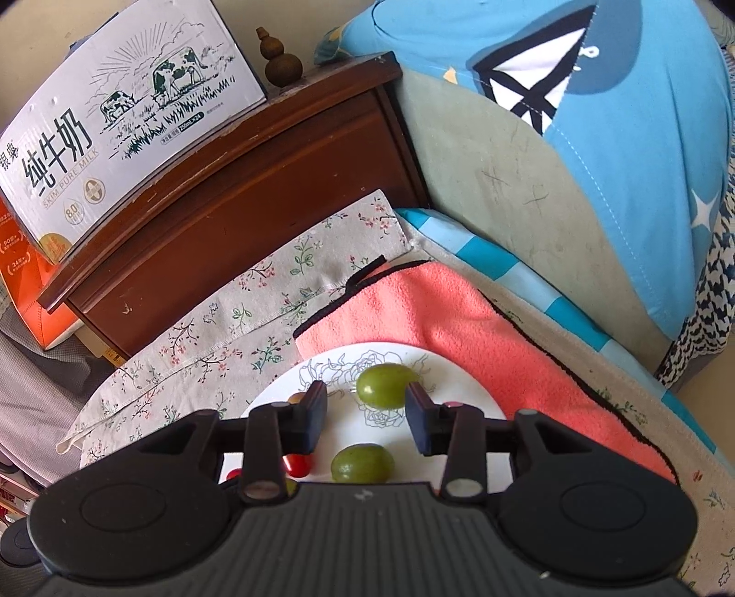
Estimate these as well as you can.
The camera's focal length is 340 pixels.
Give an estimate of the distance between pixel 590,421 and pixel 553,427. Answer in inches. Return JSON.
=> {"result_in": 3.7}
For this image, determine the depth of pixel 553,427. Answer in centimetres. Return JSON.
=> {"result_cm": 7.5}
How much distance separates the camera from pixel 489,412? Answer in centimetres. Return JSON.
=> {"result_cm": 16.7}
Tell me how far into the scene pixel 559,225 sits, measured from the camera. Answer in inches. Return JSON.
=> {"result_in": 7.8}
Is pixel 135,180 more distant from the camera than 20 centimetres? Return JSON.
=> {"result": true}
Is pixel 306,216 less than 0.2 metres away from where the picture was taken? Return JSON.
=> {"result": false}
